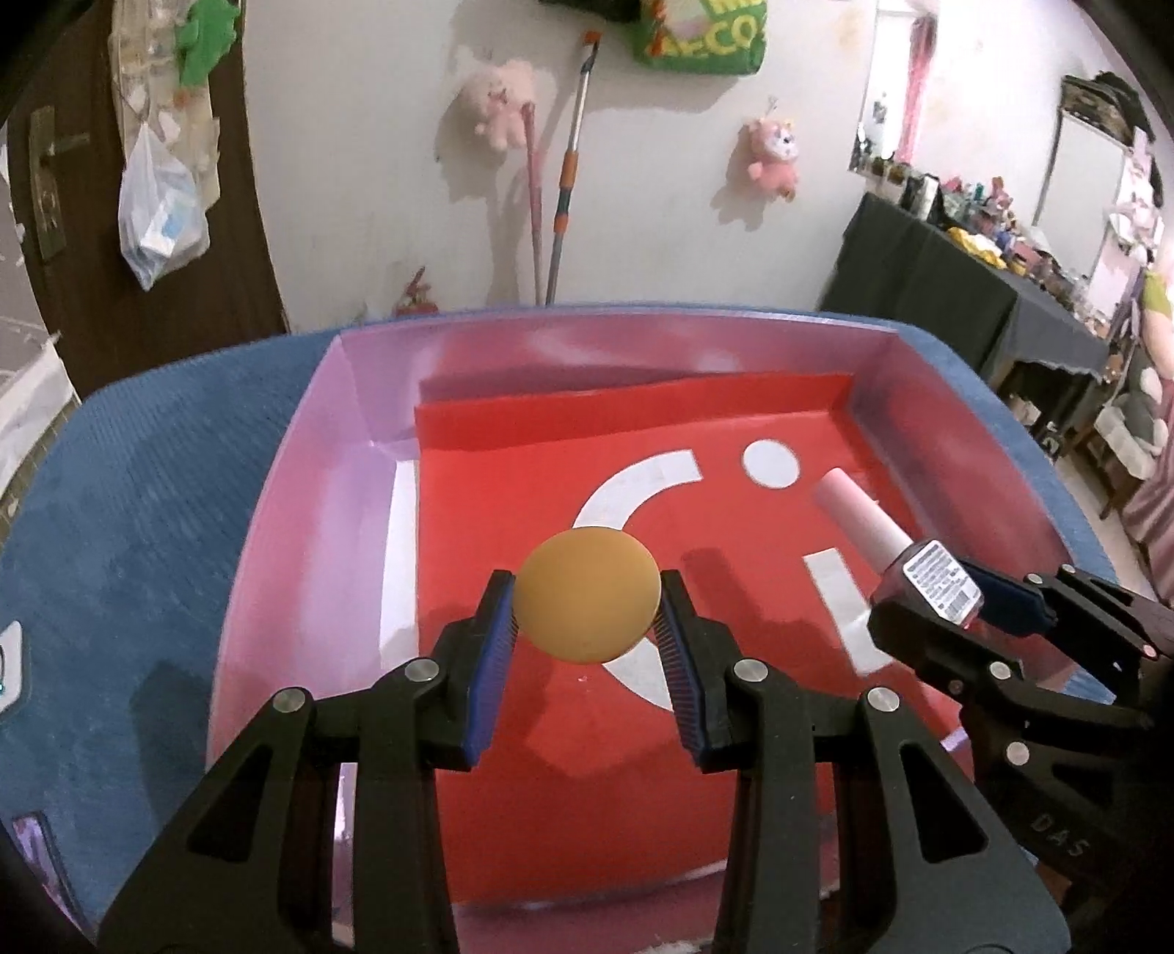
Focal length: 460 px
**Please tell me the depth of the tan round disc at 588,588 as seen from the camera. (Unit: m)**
0.105 metres

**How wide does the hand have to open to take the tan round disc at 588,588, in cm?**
3.5 centimetres

